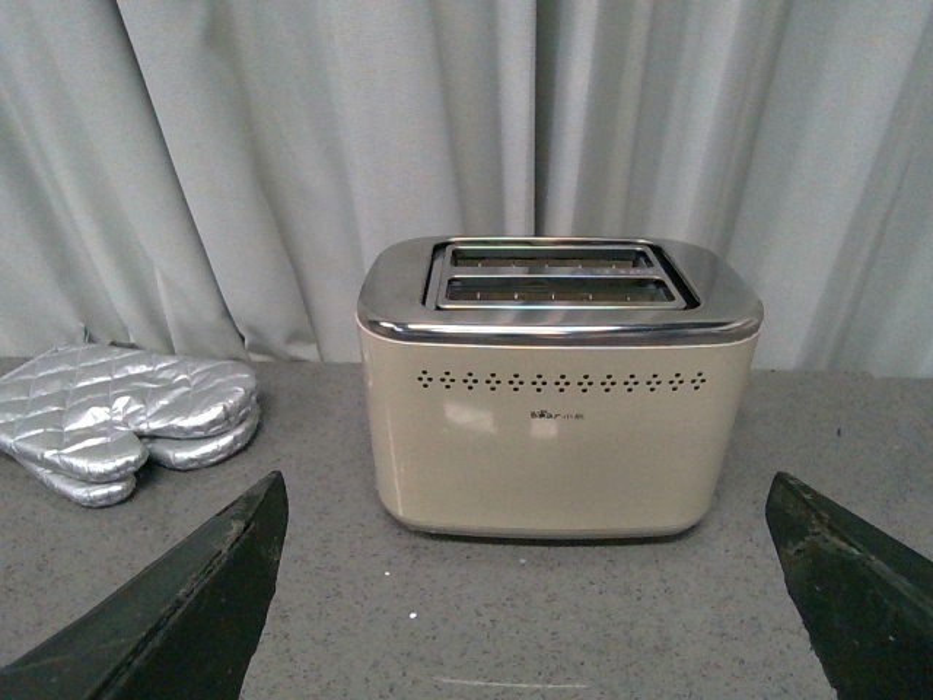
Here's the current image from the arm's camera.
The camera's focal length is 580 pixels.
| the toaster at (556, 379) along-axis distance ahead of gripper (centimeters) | 20.4 |
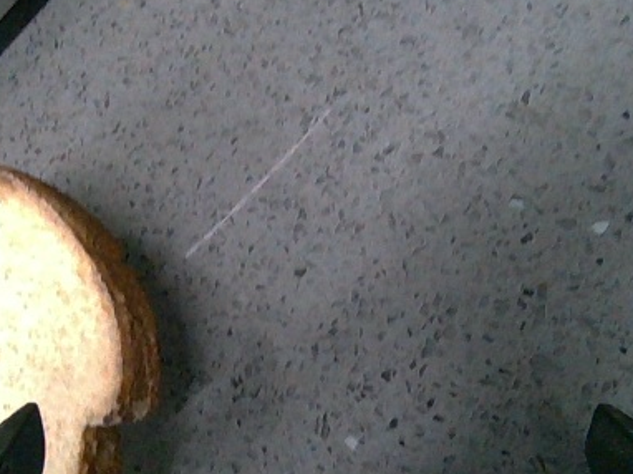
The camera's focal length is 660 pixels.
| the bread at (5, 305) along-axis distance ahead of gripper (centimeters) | 5.4 |
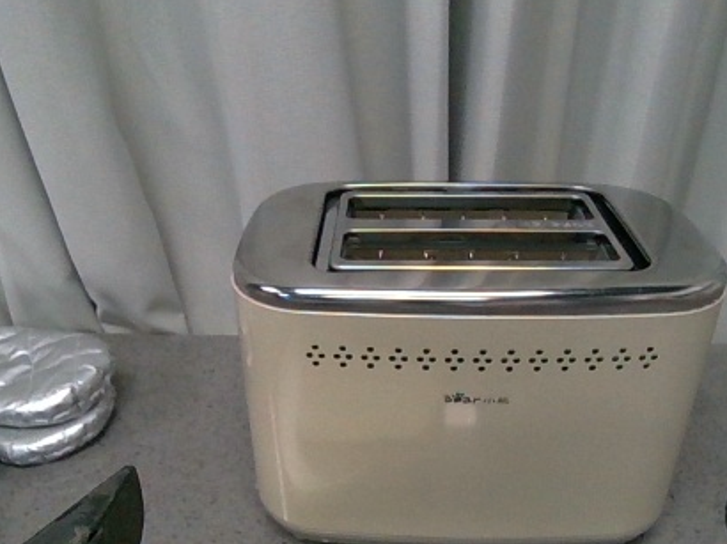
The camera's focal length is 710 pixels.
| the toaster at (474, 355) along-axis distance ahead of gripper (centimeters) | 20.4 |
